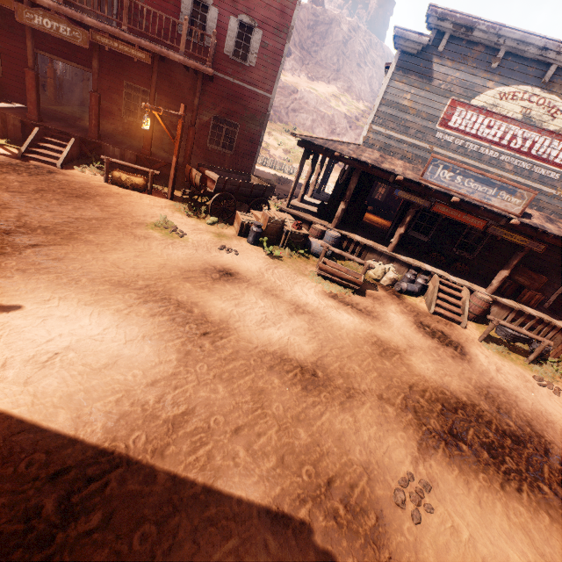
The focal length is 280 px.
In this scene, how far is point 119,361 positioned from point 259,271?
471cm

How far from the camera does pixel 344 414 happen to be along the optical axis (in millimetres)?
4797

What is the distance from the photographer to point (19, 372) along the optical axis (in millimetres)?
3623

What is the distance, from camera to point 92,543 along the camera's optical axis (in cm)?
256

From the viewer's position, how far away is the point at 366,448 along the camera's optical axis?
14.3ft

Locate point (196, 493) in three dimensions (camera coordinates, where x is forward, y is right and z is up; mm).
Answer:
(3139, -947, -2369)

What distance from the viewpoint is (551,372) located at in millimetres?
8805

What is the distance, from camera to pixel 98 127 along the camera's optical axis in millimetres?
11430

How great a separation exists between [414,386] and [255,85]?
14801 millimetres

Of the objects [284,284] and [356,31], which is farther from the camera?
[356,31]

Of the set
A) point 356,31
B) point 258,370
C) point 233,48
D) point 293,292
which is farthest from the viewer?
point 356,31

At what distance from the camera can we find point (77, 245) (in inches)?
254

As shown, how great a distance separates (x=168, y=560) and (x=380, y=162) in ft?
37.8

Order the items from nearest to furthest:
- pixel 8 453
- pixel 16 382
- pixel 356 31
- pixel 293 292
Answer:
1. pixel 8 453
2. pixel 16 382
3. pixel 293 292
4. pixel 356 31

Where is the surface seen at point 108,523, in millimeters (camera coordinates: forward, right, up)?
(2697, -1656, -2331)

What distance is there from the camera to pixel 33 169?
368 inches

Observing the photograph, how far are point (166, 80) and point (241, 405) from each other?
15041 mm

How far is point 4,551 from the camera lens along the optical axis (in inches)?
92.8

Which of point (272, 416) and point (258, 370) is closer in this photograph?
point (272, 416)

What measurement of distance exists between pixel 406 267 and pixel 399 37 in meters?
8.36

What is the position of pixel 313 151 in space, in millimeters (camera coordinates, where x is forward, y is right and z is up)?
(10664, 1250, 4915)

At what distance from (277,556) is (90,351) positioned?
3582 mm

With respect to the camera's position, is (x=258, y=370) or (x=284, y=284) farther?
(x=284, y=284)
